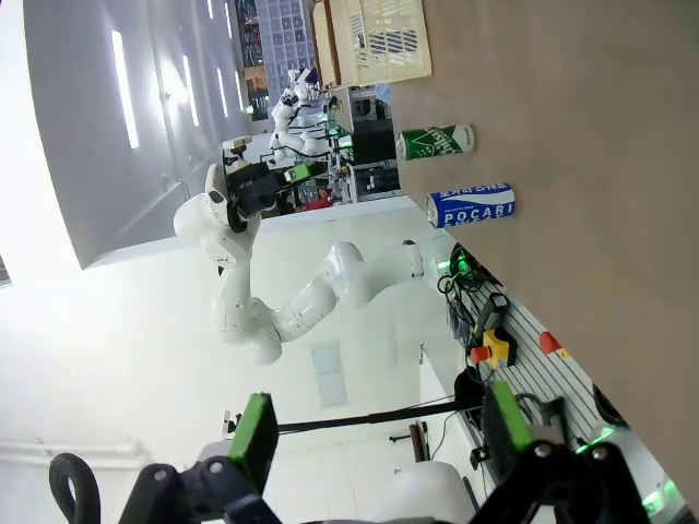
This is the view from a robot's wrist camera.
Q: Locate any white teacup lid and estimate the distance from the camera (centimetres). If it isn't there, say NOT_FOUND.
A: NOT_FOUND
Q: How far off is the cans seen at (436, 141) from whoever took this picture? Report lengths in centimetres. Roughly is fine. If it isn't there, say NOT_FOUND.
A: Approx. 61 centimeters.
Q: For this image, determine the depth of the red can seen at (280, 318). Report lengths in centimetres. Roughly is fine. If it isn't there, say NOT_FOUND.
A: NOT_FOUND
